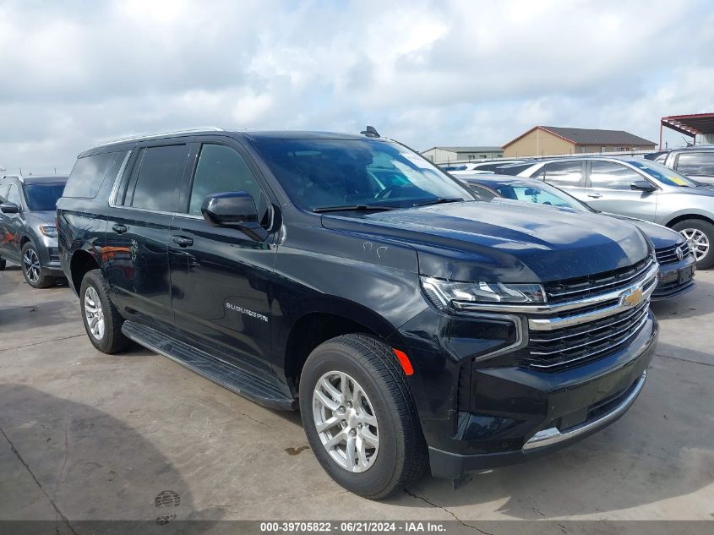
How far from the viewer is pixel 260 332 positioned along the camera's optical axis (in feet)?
11.6

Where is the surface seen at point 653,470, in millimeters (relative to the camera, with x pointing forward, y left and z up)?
(3328, -1641, -1122)

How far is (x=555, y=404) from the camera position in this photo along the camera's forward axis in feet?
8.63

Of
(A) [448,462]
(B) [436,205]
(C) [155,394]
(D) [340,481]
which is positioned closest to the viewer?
(A) [448,462]

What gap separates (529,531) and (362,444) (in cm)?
88

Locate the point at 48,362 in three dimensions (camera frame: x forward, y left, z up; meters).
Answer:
(5.56, 2.85, -0.88)

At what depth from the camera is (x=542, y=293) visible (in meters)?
2.61

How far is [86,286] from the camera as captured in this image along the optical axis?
224 inches

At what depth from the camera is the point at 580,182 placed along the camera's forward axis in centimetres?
993

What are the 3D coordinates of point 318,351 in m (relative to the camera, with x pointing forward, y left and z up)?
(3.11, 0.20, -0.43)

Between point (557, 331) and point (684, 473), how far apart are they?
4.54 feet

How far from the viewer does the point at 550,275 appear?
265cm

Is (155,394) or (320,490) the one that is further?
(155,394)

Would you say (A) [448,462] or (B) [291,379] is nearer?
(A) [448,462]

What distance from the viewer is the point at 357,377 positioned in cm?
289

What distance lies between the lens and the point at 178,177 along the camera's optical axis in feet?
14.3

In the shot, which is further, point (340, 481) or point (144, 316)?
point (144, 316)

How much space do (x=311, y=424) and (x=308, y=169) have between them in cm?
155

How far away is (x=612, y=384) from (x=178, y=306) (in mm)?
2854

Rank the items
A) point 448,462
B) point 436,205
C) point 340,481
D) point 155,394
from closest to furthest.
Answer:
1. point 448,462
2. point 340,481
3. point 436,205
4. point 155,394

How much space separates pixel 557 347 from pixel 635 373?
0.72 metres

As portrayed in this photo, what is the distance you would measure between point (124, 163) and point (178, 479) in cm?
289

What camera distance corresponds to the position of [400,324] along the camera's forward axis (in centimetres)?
271
